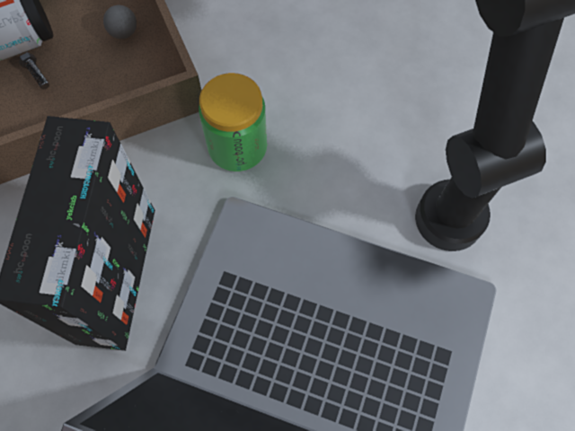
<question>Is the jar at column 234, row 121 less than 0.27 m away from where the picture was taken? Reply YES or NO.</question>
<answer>NO</answer>
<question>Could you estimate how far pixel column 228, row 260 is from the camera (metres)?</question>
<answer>0.680 m</answer>
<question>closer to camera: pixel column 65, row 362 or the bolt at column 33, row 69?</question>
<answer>pixel column 65, row 362</answer>
